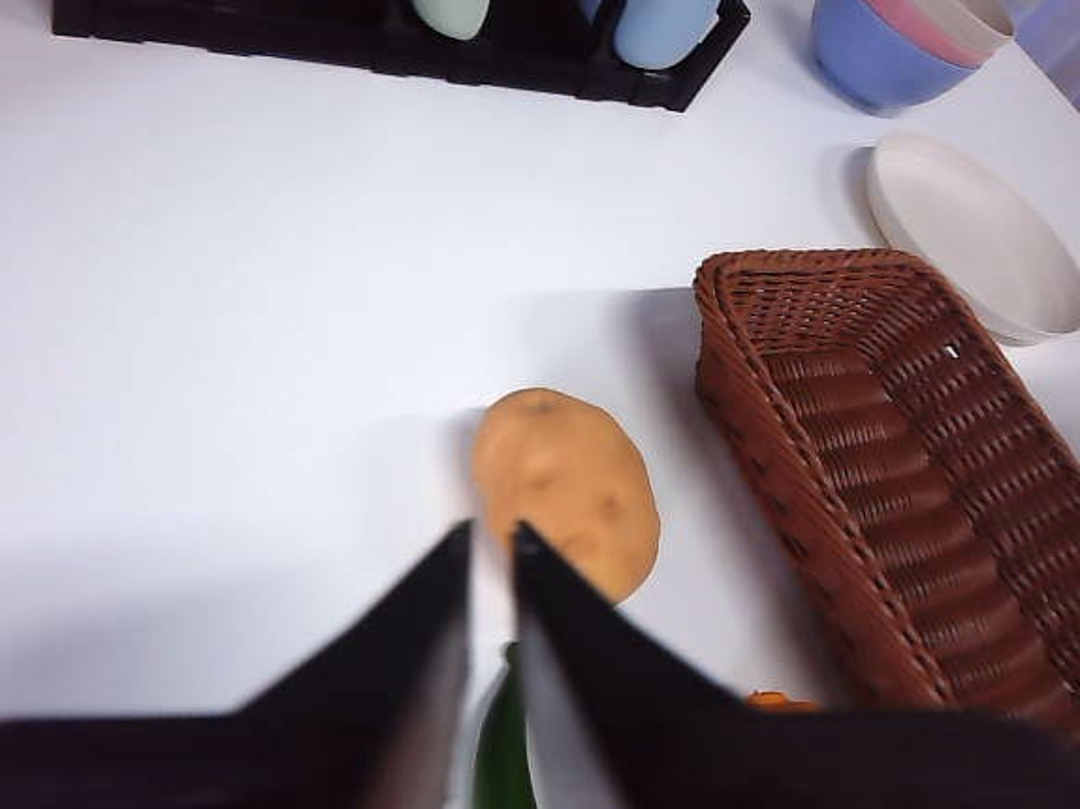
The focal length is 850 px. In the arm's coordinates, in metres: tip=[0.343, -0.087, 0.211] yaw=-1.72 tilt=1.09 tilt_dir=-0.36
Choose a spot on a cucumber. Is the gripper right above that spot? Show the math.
Cucumber: at (503, 761)
Spot straight below the gripper: (491, 550)
Offset right in the image ≈ 0.074 m
Offset up in the image ≈ 0.022 m (measured parallel to the ground, though from here the point appears below the landing spot)
Image right, in the arm's axes = (cos(yaw), sin(yaw)) = (cos(-1.72), sin(-1.72)) = (-0.149, -0.989)
Image up, in the arm's axes = (-sin(yaw), cos(yaw)) = (0.989, -0.149)
Move = offset right × image right + offset up × image up = 0.074 × (-0.149, -0.989) + 0.022 × (0.989, -0.149) = (0.011, -0.076) m
Goal = tip + move = (0.343, -0.087) + (0.011, -0.076) = (0.354, -0.163) m
Length of the move = √(0.011² + (-0.076)²) = 0.077 m
Lined up (within 0.02 m)? 0.077 ≥ 0.02, so no
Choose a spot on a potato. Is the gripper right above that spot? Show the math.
Potato: at (567, 490)
Spot straight below the gripper: (491, 550)
Offset right in the image ≈ 0.081 m
Offset up in the image ≈ 0.104 m
Image right, in the arm's axes = (cos(yaw), sin(yaw)) = (cos(-1.72), sin(-1.72)) = (-0.149, -0.989)
Image up, in the arm's axes = (-sin(yaw), cos(yaw)) = (0.989, -0.149)
Move = offset right × image right + offset up × image up = 0.081 × (-0.149, -0.989) + 0.104 × (0.989, -0.149) = (0.091, -0.096) m
Goal = tip + move = (0.343, -0.087) + (0.091, -0.096) = (0.434, -0.183) m
Length of the move = √(0.091² + (-0.096)²) = 0.132 m
Lined up (within 0.02 m)? 0.132 ≥ 0.02, so no
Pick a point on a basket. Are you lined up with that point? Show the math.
Basket: at (902, 469)
Spot straight below the gripper: (491, 550)
Offset right in the image ≈ 0.289 m
Offset up in the image ≈ 0.181 m
Image right, in the arm's axes = (cos(yaw), sin(yaw)) = (cos(-1.72), sin(-1.72)) = (-0.149, -0.989)
Image up, in the arm's axes = (-sin(yaw), cos(yaw)) = (0.989, -0.149)
Move = offset right × image right + offset up × image up = 0.289 × (-0.149, -0.989) + 0.181 × (0.989, -0.149) = (0.136, -0.313) m
Goal = tip + move = (0.343, -0.087) + (0.136, -0.313) = (0.479, -0.400) m
Length of the move = √(0.136² + (-0.313)²) = 0.341 m
Lined up (within 0.02 m)? 0.341 ≥ 0.02, so no
